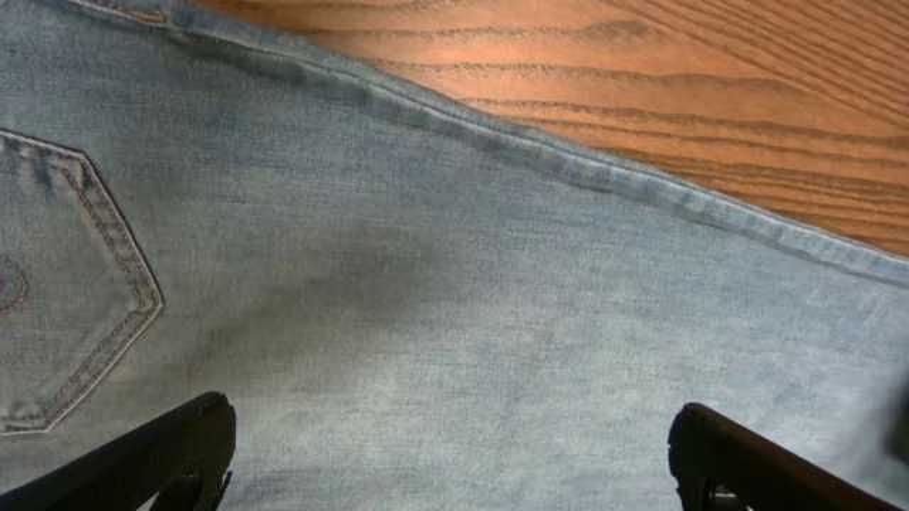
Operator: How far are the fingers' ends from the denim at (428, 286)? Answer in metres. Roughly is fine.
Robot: 0.12 metres
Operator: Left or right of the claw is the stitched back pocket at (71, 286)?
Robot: Left
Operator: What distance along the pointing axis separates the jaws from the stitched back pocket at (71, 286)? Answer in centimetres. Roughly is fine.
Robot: 8 centimetres
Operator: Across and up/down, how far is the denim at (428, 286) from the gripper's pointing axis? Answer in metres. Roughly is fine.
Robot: Left 0.01 metres, down 0.03 metres
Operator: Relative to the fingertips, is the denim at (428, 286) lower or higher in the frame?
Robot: Higher
